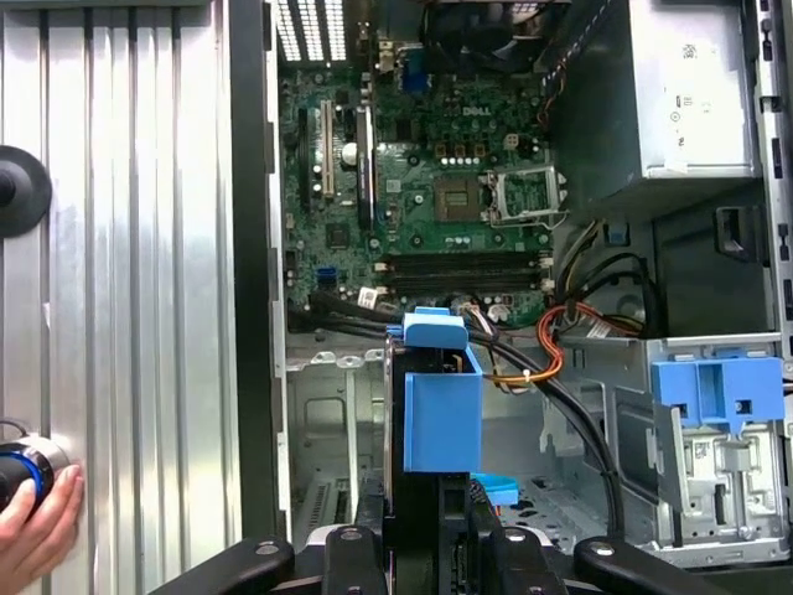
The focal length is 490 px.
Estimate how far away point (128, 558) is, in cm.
43.5
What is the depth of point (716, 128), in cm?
32.3
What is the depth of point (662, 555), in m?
0.298
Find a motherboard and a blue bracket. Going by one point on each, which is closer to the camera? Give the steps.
Motherboard: pixel (419, 185), depth ≈ 45.2 cm
Blue bracket: pixel (441, 402), depth ≈ 12.3 cm
Depths: 12.3 < 45.2
Closer to the camera: blue bracket
